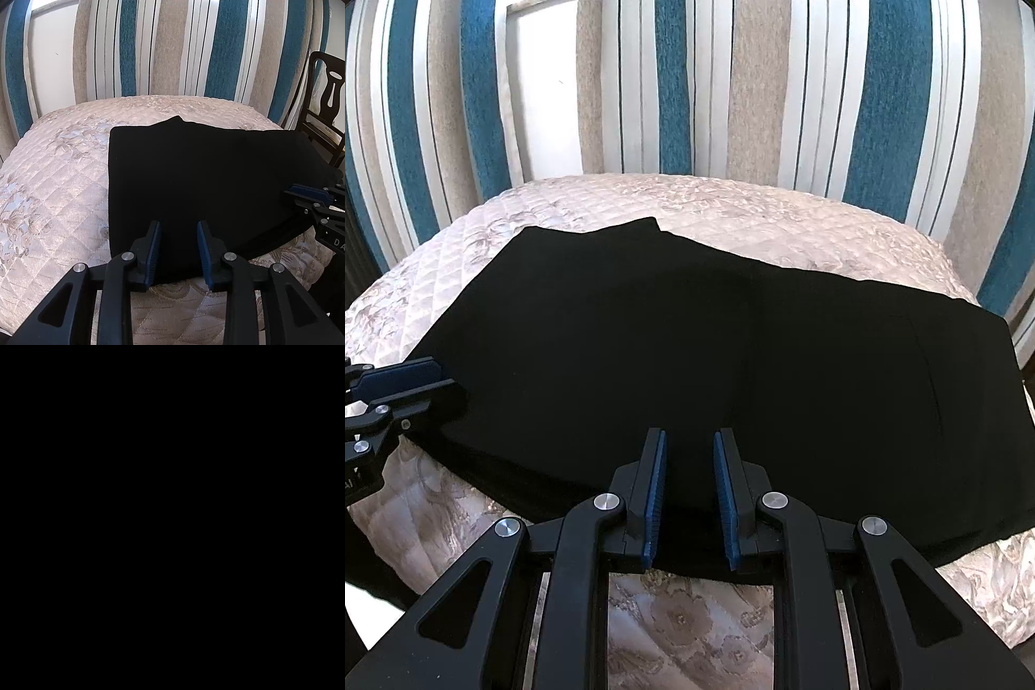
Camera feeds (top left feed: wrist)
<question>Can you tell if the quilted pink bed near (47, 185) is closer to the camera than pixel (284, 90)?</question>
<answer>Yes</answer>
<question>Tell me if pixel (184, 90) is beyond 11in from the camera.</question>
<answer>Yes</answer>
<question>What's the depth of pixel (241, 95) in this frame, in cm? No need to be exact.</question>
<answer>About 64cm</answer>
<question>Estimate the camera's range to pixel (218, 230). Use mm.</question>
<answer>About 124mm</answer>
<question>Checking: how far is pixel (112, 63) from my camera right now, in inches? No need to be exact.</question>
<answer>About 19in</answer>
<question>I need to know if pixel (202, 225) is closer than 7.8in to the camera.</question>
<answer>Yes</answer>
